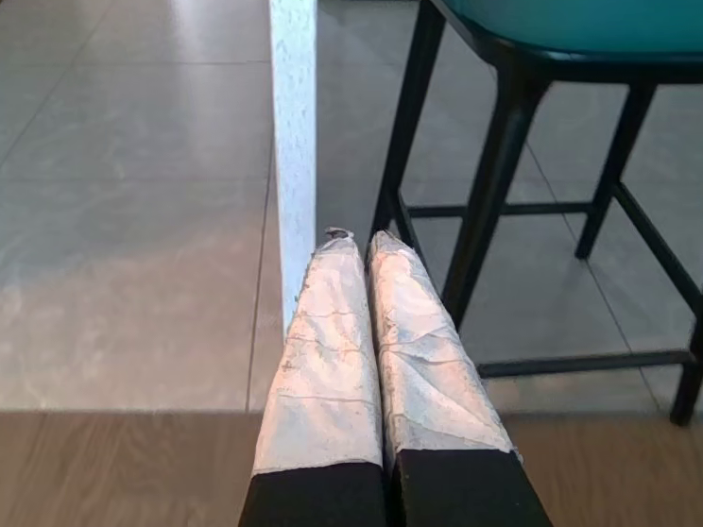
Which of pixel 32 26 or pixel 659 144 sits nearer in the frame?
pixel 659 144

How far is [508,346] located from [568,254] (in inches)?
11.44

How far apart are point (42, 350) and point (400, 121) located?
26.16 inches

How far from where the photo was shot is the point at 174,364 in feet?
3.083

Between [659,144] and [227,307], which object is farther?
[659,144]

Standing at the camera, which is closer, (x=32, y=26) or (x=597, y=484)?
(x=597, y=484)

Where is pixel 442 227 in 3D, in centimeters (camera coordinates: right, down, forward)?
(18.0, -7.2, 125.0)

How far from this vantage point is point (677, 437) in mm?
900

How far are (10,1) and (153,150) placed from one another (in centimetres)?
125.8

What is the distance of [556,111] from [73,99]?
4.178ft

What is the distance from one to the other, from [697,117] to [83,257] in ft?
5.048

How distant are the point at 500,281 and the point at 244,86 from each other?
0.938 meters

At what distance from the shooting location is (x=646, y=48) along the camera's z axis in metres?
0.513

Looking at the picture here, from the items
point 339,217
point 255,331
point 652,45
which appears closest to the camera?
point 652,45

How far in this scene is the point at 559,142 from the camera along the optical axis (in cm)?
152.9

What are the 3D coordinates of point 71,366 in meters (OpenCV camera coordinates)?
(-0.439, 0.162, 0.921)

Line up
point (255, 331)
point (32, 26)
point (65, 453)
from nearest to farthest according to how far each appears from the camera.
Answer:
1. point (65, 453)
2. point (255, 331)
3. point (32, 26)

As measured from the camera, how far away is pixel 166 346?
3.168 feet

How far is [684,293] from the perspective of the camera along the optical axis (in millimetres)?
861

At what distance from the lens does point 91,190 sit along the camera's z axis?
128.6 centimetres

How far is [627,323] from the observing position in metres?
1.070

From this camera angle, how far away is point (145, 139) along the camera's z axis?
4.761 feet

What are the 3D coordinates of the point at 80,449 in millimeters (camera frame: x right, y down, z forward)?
(-378, 259, 817)
